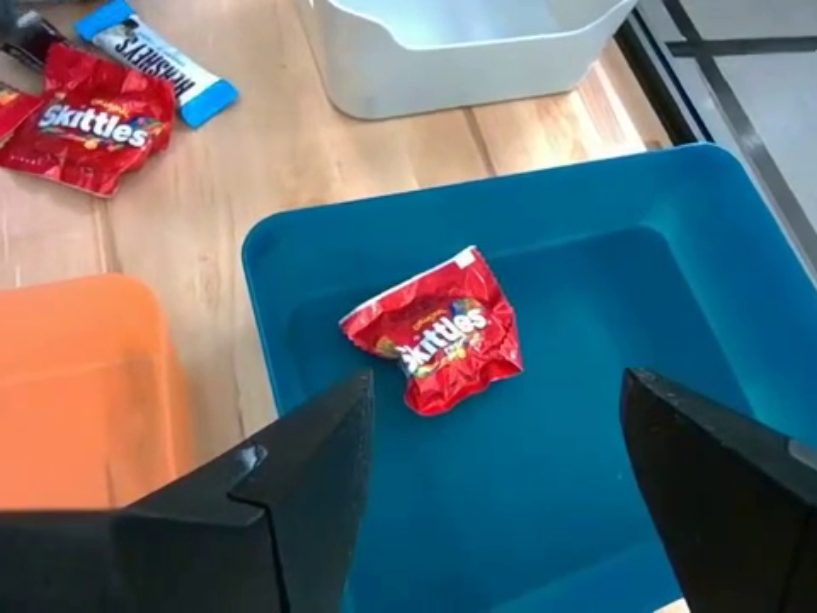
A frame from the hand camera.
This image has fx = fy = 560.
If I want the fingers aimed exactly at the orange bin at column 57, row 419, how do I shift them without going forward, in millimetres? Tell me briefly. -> The offset is 186 millimetres left and 75 millimetres down.
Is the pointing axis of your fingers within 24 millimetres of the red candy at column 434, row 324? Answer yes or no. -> No
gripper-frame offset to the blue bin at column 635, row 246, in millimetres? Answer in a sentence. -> Move the gripper 94 millimetres right, 30 millimetres down and 232 millimetres forward.
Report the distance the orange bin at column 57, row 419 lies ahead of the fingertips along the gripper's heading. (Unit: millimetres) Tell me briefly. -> Around 108 millimetres to go.
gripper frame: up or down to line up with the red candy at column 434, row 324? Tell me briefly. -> Shift down.
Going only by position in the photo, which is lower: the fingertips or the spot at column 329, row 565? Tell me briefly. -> The spot at column 329, row 565 is lower in the photo.
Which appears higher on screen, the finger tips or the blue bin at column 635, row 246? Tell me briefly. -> The blue bin at column 635, row 246 is higher in the photo.
